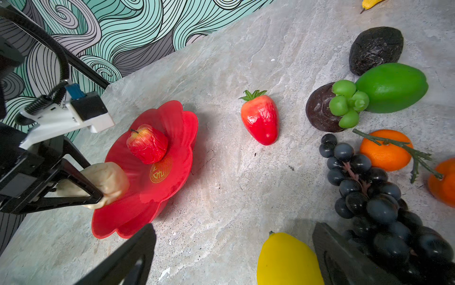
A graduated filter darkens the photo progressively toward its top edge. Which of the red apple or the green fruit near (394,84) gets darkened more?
the green fruit

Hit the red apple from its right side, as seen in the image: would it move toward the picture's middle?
no

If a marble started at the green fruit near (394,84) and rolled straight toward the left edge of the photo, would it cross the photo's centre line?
yes

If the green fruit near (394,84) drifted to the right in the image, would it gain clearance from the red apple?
yes

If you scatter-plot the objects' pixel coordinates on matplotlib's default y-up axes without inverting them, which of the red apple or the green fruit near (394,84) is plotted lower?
the green fruit

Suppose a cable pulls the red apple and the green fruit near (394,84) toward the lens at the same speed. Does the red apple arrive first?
no

